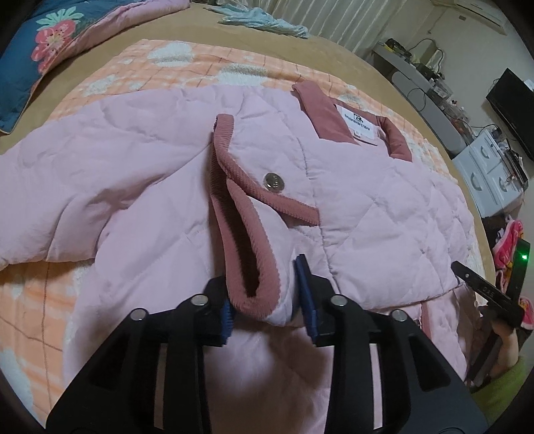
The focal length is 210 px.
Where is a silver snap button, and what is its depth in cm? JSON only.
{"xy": [274, 183], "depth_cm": 12.5}
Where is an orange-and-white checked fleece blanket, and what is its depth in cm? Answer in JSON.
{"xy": [200, 63], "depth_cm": 27.7}
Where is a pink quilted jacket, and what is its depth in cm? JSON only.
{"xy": [140, 174], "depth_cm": 11.6}
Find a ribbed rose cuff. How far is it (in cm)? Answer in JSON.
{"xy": [246, 254], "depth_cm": 9.8}
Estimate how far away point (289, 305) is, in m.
0.087
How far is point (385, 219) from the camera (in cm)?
13.7
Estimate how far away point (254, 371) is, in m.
0.085
